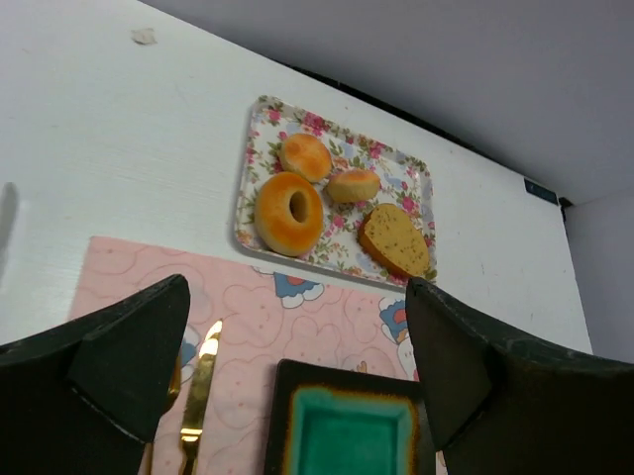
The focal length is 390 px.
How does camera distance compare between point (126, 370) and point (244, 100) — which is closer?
point (126, 370)

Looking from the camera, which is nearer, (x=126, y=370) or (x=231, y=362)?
(x=126, y=370)

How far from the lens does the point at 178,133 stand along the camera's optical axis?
435 millimetres

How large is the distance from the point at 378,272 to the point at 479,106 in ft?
1.130

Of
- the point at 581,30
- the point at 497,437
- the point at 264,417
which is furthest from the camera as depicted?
the point at 581,30

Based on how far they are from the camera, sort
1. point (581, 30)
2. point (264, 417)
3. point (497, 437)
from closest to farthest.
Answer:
1. point (497, 437)
2. point (264, 417)
3. point (581, 30)

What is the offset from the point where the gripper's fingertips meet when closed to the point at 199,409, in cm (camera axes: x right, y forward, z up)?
(-9.6, 20.7, -13.8)

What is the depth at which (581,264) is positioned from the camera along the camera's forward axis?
0.808m

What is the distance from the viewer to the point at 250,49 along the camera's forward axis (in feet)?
1.768

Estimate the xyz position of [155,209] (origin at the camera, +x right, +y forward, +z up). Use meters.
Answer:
(-0.158, 0.396, 0.033)

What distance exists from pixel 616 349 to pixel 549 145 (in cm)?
40.2

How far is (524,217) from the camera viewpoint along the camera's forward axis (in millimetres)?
726

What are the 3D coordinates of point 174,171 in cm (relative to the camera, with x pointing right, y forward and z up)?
(-14.5, 41.8, 7.5)

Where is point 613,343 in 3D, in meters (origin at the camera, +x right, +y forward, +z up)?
(0.575, 0.727, -0.194)

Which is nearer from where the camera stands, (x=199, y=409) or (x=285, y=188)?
(x=199, y=409)

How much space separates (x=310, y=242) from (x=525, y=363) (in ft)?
1.206

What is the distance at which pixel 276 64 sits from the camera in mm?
541

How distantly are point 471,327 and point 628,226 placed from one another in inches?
34.78

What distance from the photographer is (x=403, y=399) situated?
44.4 cm

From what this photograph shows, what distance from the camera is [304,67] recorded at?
0.576 metres

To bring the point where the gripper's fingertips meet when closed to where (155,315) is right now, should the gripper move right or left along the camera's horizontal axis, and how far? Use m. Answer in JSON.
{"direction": "left", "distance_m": 0.042}

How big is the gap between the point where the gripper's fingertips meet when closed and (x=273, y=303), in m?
0.283

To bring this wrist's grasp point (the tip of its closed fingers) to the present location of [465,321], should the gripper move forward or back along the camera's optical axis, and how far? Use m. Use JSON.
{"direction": "back", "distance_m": 0.052}

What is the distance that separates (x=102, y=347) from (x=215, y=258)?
0.325 meters

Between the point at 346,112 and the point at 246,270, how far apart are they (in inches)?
11.75

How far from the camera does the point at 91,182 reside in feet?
1.228

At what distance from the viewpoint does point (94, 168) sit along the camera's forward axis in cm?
37.9
